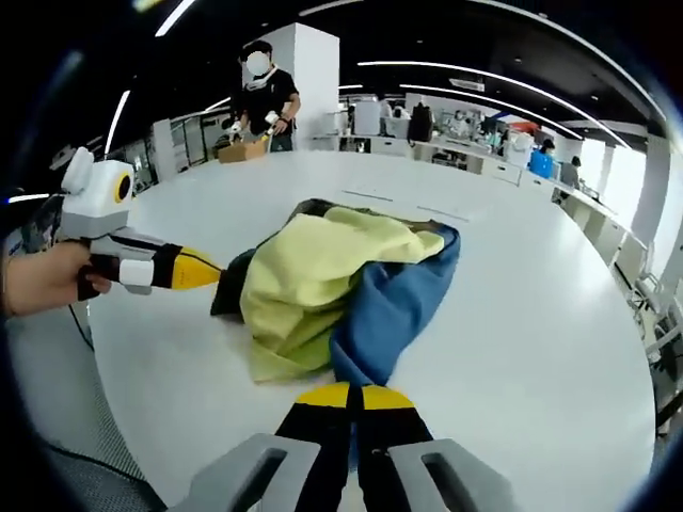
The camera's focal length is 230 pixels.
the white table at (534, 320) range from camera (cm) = 19.3
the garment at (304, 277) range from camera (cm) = 15.8
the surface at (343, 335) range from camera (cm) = 16.2
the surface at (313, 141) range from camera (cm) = 252.9
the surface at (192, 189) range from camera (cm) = 65.6
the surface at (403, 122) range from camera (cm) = 189.2
